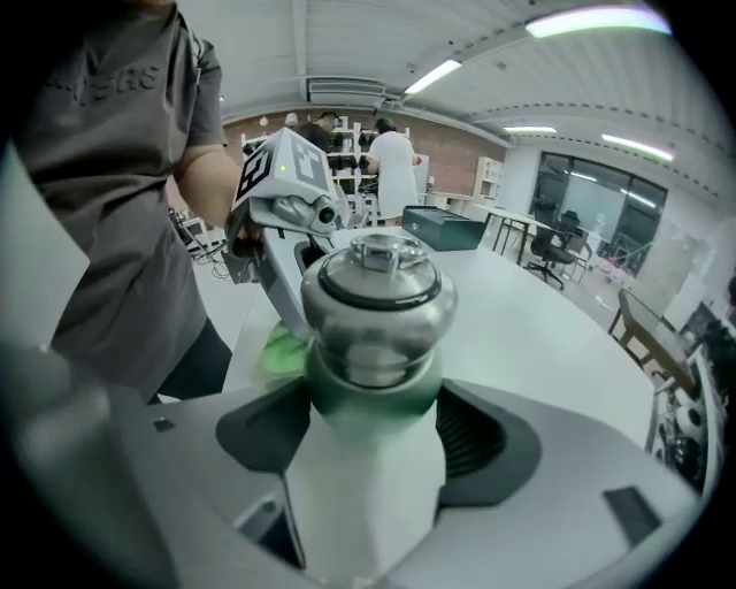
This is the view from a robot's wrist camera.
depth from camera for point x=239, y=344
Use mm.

Approximately 193 mm.

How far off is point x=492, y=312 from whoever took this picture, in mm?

That's 244 mm.

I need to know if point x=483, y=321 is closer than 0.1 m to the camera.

No

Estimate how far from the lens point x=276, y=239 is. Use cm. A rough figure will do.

Roughly 12 cm.

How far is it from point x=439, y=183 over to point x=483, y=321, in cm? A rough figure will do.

Close to 477 cm.

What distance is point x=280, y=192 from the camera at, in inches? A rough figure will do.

Looks like 5 in.

